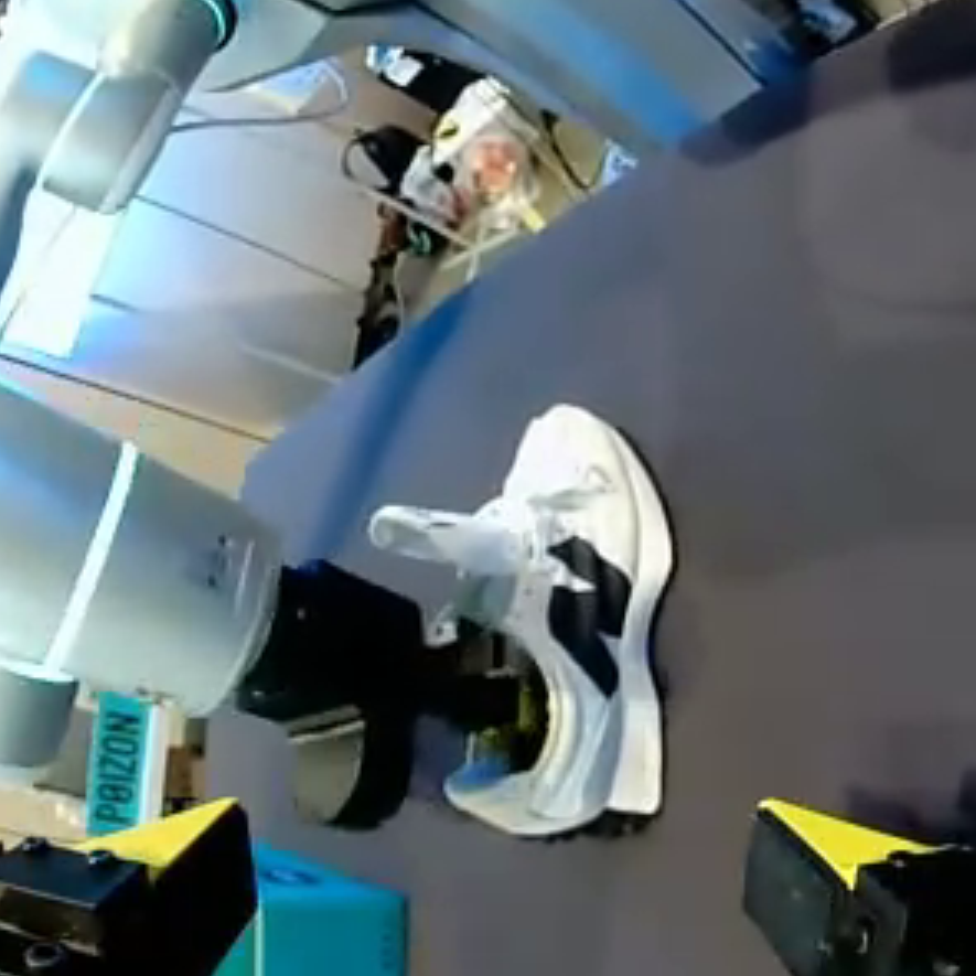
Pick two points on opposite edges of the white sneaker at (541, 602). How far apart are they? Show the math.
Physical span ≈ 20.8 cm
Endpoints: (505, 481), (603, 811)
Span in pixels = sqrt((603 - 505)^2 + (811 - 481)^2) = 344 px
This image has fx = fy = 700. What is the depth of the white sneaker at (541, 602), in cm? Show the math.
Depth = focal length * physical span / span in pixels = 700 * 20.8 / 344 = 42.3 cm
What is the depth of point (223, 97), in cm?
244.0
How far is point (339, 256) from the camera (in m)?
2.763
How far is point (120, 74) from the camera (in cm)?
45.3
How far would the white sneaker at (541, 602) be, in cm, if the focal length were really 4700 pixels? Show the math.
Depth = focal length * physical span / span in pixels = 4700 * 20.8 / 344 = 284.2 cm
